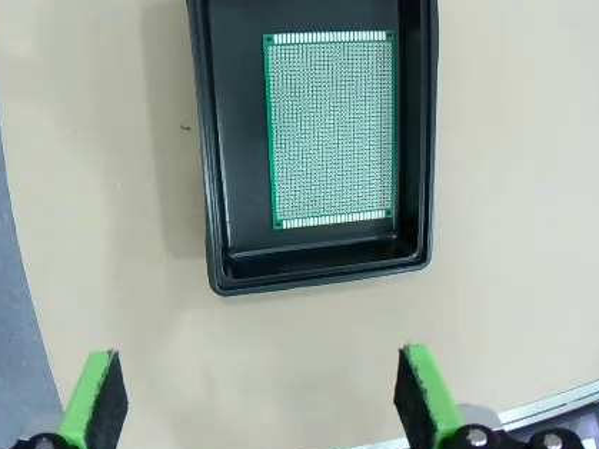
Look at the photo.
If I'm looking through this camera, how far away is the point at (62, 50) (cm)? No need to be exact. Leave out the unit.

26

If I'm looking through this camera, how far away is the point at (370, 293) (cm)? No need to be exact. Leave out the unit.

36

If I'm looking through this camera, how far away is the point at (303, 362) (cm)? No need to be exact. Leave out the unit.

37

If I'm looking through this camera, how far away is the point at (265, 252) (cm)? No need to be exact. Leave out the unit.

32

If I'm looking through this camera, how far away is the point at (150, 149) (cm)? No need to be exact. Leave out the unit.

29

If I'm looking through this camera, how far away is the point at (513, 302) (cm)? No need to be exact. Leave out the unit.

39

